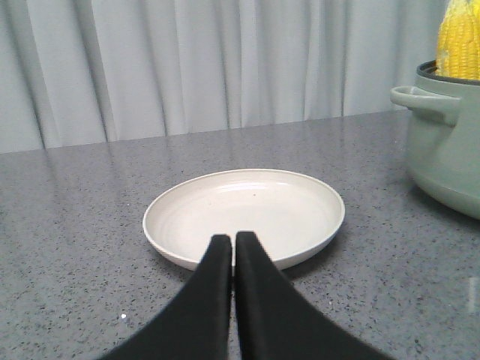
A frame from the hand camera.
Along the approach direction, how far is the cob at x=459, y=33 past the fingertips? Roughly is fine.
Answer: Estimated 31 cm.
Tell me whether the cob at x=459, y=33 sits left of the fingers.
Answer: No.
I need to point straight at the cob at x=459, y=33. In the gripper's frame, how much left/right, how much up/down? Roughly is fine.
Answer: Go 24 cm right and 6 cm up.
